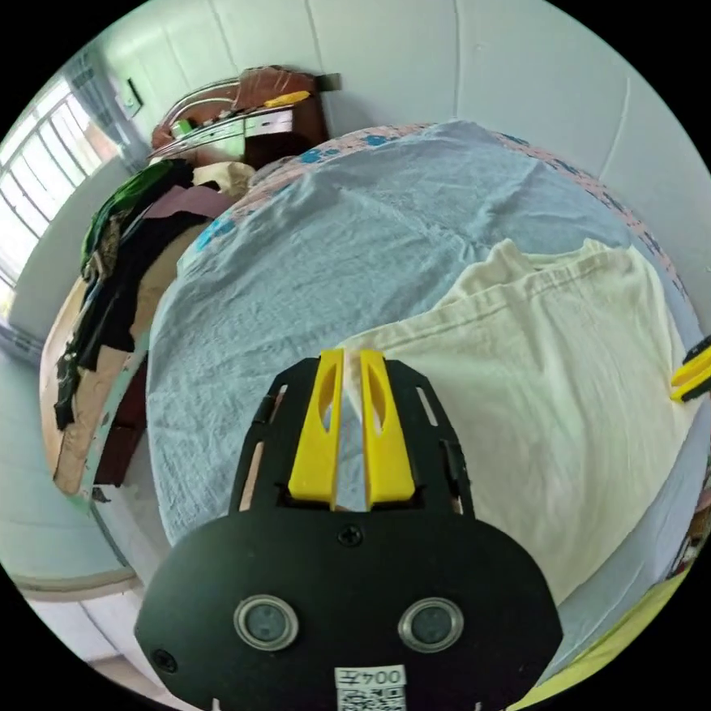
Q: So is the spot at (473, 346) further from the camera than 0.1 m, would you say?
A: yes
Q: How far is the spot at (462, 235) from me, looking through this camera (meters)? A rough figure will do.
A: 0.32
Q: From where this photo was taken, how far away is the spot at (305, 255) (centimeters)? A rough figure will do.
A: 34
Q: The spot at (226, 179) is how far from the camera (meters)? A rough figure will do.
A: 1.11
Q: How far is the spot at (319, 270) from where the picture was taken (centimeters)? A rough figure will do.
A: 32
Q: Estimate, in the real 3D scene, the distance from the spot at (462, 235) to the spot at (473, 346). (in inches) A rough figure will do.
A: 8
